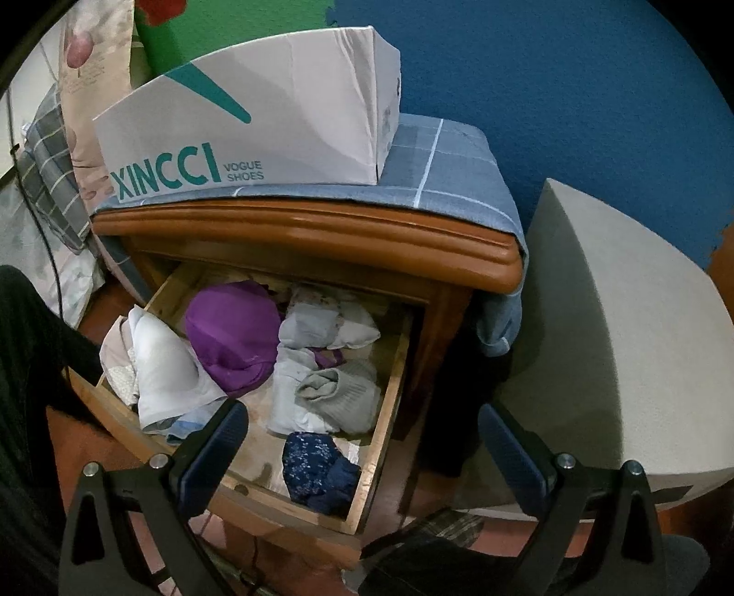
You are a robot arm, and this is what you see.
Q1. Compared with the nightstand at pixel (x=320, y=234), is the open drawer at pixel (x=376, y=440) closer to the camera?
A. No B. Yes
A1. A

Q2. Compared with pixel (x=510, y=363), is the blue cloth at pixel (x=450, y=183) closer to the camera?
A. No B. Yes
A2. B

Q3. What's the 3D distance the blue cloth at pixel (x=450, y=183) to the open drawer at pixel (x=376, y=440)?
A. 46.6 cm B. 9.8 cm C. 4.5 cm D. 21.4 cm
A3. D

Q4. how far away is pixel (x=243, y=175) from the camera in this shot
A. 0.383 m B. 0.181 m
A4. B

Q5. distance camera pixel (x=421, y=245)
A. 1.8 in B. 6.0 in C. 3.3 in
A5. B

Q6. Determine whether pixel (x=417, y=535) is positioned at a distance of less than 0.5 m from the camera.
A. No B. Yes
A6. B

